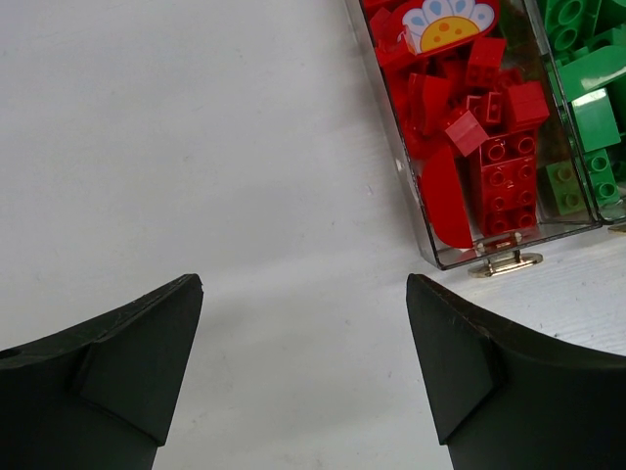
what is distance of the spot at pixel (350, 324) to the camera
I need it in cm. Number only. 26.5
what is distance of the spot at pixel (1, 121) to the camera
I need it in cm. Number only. 29.7
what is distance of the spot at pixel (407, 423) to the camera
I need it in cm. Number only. 26.2
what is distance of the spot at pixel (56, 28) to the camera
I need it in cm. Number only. 28.8
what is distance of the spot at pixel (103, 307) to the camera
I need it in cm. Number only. 29.1
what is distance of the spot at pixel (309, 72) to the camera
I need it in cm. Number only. 26.3
